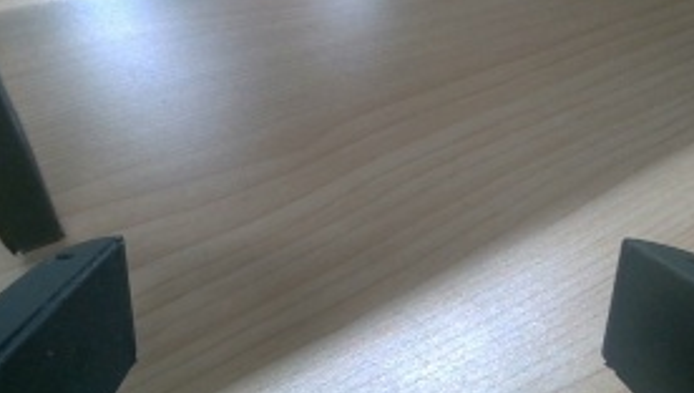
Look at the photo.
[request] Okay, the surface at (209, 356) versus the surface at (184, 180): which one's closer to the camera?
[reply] The surface at (209, 356)
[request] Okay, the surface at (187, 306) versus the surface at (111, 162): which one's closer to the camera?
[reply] The surface at (187, 306)
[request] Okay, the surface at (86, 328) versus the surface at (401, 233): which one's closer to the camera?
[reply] The surface at (86, 328)
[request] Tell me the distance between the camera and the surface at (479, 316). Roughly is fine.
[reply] Around 147 millimeters
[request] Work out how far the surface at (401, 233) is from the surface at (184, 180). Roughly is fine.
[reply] Around 72 millimeters
